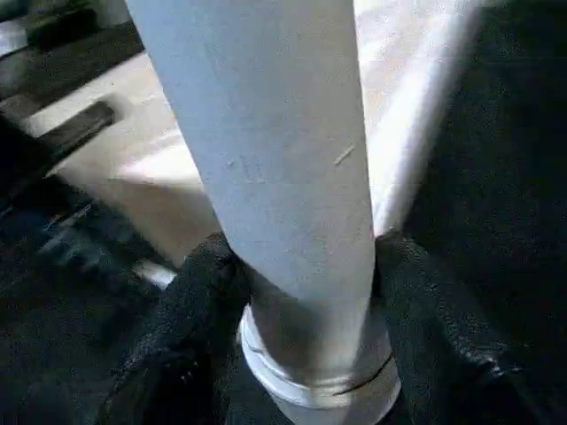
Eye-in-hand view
What's the distance from my viewpoint to the point at (229, 205)? Round it.
Answer: It's about 8 cm away.
Would the point at (260, 360) be farther from the viewpoint than the point at (248, 20)? (yes/no)
Answer: yes
Please give distance of the point at (352, 241) from the white tapered round plastic leg at (266, 169). Round it.
Answer: My estimate is 3 cm.
